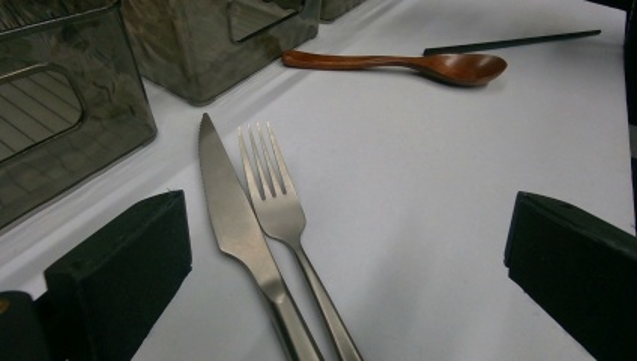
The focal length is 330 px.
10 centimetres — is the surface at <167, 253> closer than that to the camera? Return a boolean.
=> true
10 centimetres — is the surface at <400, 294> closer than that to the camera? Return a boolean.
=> false
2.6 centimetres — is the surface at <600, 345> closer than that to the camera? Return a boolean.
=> false
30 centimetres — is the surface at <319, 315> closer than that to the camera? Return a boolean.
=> true
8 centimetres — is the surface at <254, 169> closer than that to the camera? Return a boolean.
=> false
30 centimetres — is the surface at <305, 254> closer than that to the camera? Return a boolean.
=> true
